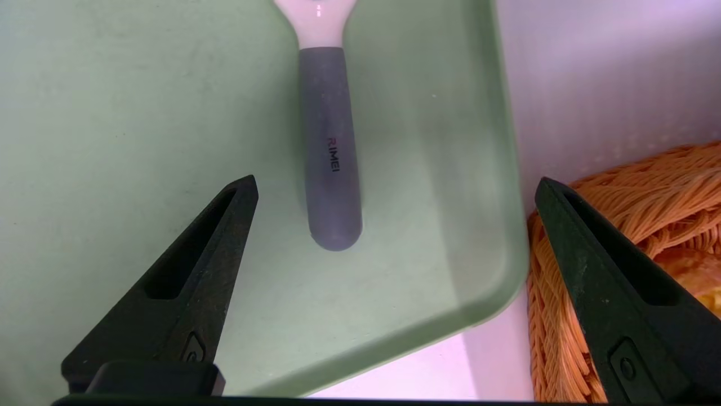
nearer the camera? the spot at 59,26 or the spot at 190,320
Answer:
That's the spot at 190,320.
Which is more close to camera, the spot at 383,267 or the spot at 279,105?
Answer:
the spot at 279,105
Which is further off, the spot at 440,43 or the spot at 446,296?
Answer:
I think the spot at 446,296.
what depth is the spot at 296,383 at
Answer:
Approximately 20 centimeters.
